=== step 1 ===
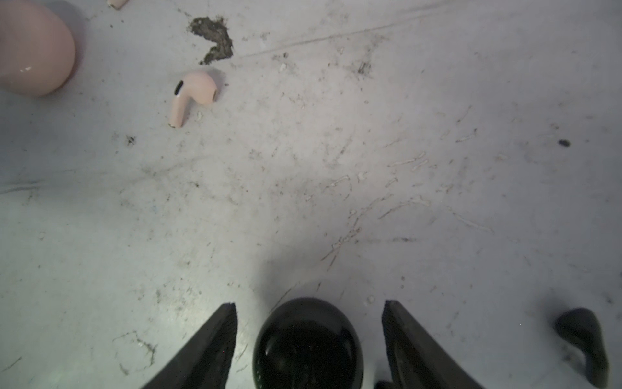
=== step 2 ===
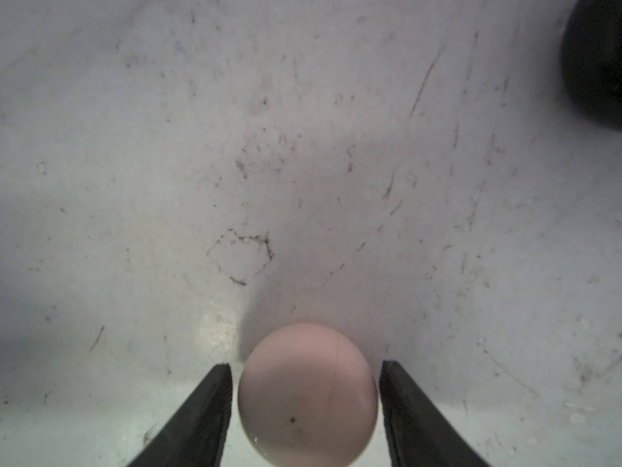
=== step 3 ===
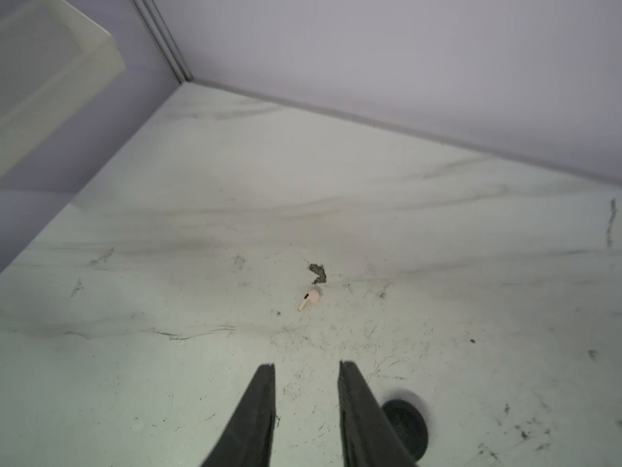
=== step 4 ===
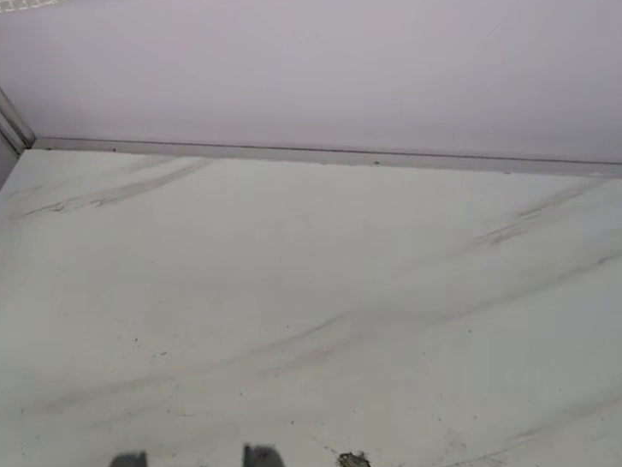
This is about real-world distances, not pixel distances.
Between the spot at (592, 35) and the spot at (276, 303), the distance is 32.8 centimeters.
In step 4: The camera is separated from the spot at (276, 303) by 55.6 centimeters.
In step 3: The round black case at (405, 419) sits 26.4 centimeters from the camera.
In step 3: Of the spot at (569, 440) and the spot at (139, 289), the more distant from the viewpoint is the spot at (139, 289).
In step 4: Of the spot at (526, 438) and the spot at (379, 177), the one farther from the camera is the spot at (379, 177).
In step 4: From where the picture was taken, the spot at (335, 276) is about 56.0 centimeters away.
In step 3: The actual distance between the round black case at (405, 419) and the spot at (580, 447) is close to 15.8 centimeters.
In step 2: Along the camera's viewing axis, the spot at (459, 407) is 10.6 centimeters out.
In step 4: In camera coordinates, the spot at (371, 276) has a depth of 55.5 centimeters.
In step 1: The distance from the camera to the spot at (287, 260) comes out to 11.4 centimeters.
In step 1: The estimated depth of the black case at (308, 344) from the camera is 8.9 centimeters.
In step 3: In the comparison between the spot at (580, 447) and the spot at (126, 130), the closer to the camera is the spot at (580, 447).
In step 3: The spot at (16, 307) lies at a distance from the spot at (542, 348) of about 74.8 centimeters.
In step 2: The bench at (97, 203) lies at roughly 9.8 centimeters from the camera.
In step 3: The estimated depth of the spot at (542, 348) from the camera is 29.0 centimeters.
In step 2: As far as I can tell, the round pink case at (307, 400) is 8.6 centimeters from the camera.
